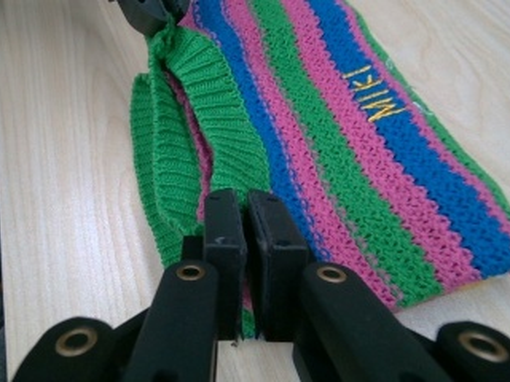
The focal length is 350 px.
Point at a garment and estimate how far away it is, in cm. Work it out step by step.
Location: (276, 109)
Opposite edges: (134, 154), (466, 154)
Apparent size = 466 − 134 = 332 px
Physical size ≈ 12.9 cm
Distance = focal length × physical size ÷ apparent size = 350 × 12.9 ÷ 332 = 13.6 cm
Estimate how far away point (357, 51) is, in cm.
16.2
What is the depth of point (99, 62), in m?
0.221
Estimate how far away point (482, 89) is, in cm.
17.5
